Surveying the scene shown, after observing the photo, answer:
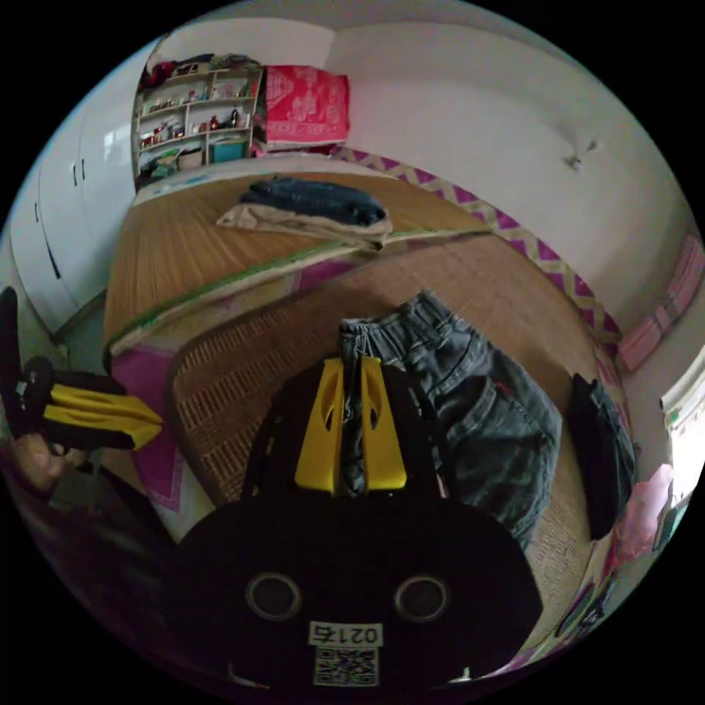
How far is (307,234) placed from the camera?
442 millimetres

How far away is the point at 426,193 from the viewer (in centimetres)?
127.3

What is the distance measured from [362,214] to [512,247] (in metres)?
1.42

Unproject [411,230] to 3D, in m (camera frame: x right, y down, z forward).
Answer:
(0.193, -0.465, 0.646)

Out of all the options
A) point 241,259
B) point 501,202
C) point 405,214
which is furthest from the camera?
point 501,202

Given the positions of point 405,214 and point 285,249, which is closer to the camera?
point 285,249

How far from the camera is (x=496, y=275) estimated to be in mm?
667

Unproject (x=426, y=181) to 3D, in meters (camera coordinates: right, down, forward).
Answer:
(0.605, -1.584, 1.370)

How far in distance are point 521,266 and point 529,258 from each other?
0.55 m

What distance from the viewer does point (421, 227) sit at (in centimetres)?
70.8

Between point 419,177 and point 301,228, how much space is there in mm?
1762

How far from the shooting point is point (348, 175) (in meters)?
1.06

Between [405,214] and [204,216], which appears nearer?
[204,216]

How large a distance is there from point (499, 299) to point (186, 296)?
80.0cm

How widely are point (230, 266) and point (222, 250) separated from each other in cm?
7.9

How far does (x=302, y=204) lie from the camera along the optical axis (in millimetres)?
431

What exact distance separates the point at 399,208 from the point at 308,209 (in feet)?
1.90

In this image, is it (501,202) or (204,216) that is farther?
(501,202)

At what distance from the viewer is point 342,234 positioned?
44.7cm

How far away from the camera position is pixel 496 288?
23.44 inches

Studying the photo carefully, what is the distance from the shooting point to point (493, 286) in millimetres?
598

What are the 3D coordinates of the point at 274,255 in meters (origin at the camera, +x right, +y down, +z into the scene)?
(-0.169, -0.217, 0.376)

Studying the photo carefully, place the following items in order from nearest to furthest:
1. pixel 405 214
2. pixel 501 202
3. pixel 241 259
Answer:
pixel 241 259 → pixel 405 214 → pixel 501 202
